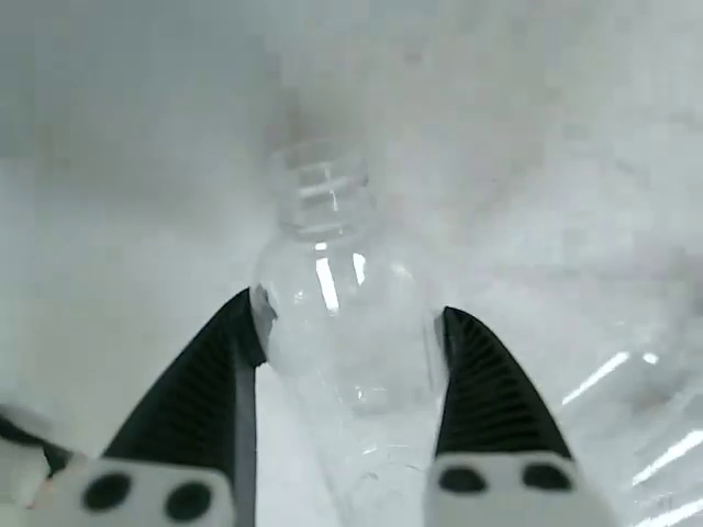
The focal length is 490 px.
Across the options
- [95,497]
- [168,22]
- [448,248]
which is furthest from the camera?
[448,248]

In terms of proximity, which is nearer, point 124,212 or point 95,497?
point 95,497

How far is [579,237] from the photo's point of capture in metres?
0.15

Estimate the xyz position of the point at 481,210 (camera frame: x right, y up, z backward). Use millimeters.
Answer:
(36, 16, -147)

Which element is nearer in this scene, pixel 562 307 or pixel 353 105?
pixel 353 105

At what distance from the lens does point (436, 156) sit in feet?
0.46

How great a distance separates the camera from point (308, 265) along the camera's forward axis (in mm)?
154

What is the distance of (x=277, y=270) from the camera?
0.500ft

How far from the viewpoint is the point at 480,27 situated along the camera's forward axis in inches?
4.96

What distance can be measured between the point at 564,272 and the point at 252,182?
10.1 cm

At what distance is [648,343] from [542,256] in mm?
57

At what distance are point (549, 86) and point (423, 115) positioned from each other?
0.114ft

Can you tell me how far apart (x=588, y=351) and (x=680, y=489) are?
89 millimetres

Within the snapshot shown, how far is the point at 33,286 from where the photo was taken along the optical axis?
0.14 metres

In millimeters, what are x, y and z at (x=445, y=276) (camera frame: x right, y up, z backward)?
(26, -4, -156)

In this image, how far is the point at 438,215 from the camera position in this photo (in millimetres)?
147

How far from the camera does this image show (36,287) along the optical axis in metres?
0.14
